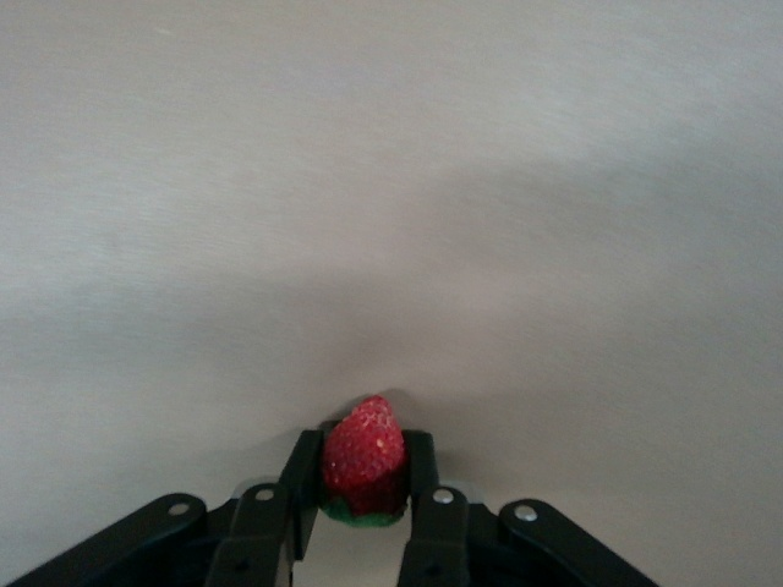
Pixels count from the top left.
Prompt: What is the depth value of the red strawberry? Write numbers in words.
Response: Fourteen centimetres

Prompt: Any idea how wide the red strawberry is? Write numbers in words.
Response: Three centimetres

